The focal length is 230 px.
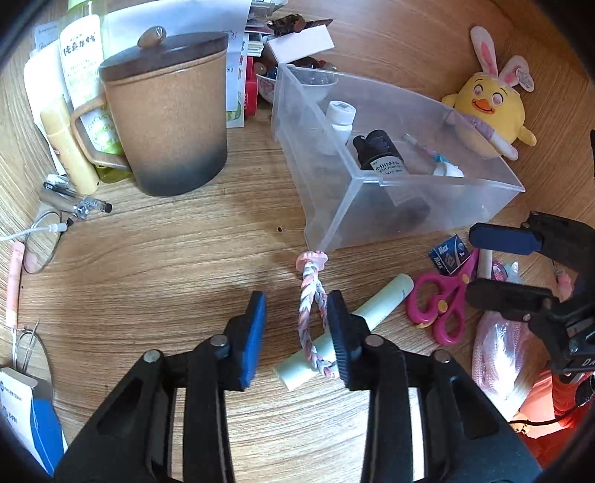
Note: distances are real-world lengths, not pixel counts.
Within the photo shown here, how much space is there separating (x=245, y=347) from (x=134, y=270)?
108 mm

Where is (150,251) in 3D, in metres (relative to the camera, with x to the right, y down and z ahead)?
(-0.102, 0.008, 0.135)

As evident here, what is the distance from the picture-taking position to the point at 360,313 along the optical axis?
0.12 metres

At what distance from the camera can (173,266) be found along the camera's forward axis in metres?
0.13

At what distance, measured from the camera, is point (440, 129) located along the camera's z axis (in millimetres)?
263

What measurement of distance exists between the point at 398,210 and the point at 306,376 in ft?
0.34

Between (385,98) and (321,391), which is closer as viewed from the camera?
(321,391)

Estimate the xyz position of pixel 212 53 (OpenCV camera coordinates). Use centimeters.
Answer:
(-4.7, -10.4, 8.9)

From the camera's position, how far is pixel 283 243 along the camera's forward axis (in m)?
0.16

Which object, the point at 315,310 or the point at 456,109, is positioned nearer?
the point at 315,310

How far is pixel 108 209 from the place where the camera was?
140 mm

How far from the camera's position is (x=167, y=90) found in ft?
0.29

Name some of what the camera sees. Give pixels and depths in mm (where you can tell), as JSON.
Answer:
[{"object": "clear plastic bin", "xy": [439, 208]}, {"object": "lidded brown mug", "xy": [167, 119], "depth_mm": 104}, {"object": "yellow plush chick", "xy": [487, 108]}, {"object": "pale green tube", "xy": [376, 312], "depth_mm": 123}]

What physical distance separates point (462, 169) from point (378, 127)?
5.43 inches

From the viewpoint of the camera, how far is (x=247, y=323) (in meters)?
0.09

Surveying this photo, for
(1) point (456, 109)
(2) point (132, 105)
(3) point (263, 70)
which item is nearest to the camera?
(2) point (132, 105)

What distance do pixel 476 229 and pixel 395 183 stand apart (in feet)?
0.27

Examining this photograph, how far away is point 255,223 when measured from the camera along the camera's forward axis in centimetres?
16.2
